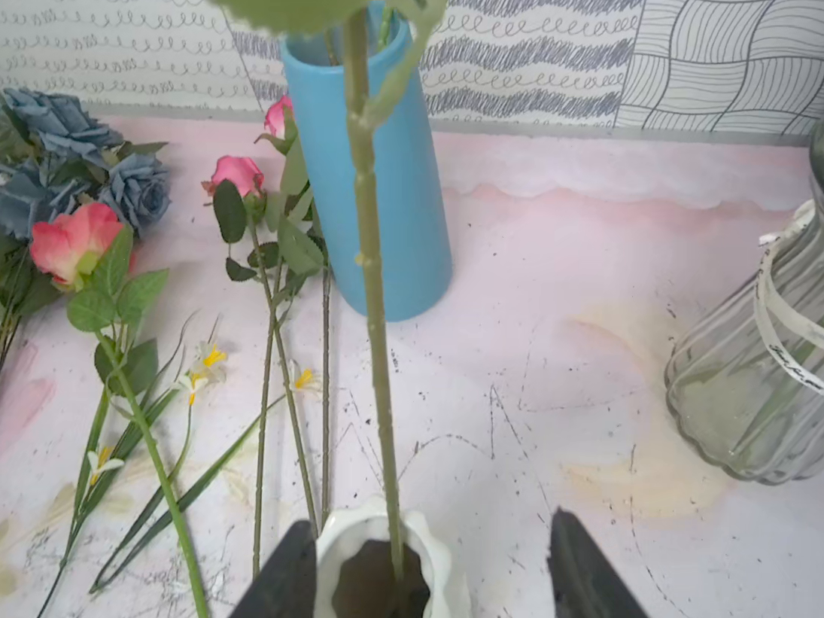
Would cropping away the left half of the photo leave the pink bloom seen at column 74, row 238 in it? No.
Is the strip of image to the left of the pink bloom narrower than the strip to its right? Yes.
